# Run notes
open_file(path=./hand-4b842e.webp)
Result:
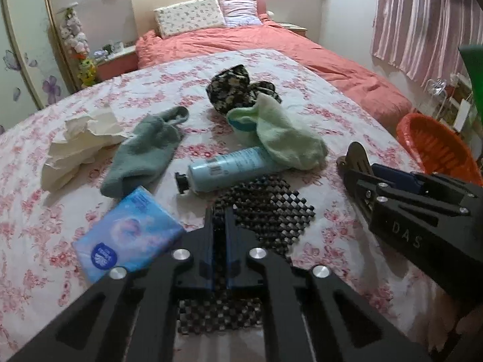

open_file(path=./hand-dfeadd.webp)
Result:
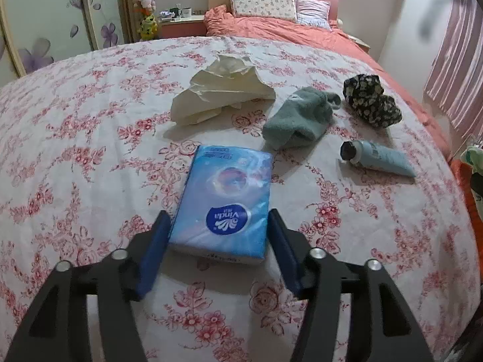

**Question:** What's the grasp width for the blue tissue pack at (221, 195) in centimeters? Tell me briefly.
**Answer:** About 4.8 centimeters, judging by the image.

